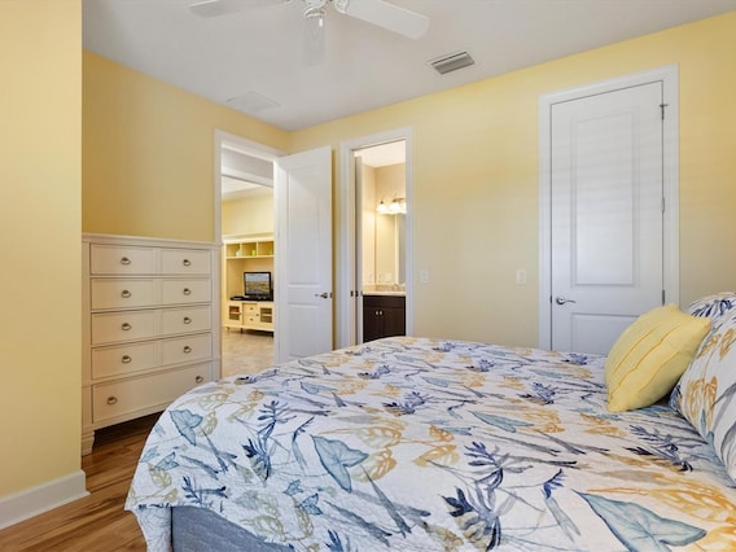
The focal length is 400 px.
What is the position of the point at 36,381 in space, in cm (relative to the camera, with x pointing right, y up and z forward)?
(-152, -49, 191)

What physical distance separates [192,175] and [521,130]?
275cm

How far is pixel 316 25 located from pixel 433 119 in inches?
64.4

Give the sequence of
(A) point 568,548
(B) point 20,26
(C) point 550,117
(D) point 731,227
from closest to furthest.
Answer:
(A) point 568,548, (B) point 20,26, (D) point 731,227, (C) point 550,117

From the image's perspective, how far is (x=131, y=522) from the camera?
69.7 inches

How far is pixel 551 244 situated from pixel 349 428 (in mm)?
2449

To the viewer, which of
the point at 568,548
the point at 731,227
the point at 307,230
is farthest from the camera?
the point at 307,230

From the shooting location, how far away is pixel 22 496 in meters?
1.84

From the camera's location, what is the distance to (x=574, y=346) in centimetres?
283

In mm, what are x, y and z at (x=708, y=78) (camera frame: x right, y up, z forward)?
(2092, 1214, 2412)

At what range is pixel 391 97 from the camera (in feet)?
11.6

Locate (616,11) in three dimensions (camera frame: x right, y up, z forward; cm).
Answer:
(147, 157, 235)

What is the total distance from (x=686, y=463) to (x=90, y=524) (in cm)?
220

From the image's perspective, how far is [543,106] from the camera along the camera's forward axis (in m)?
2.95

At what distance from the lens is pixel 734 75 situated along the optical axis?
2.34 m

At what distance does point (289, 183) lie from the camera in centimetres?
420

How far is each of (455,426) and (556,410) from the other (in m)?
0.34

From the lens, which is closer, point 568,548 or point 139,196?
point 568,548

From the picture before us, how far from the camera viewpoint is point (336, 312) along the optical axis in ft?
13.1

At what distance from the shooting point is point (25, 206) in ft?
6.13

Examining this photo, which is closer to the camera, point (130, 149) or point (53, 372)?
point (53, 372)

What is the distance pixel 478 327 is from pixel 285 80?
252 cm

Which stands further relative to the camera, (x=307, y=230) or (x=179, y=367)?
(x=307, y=230)
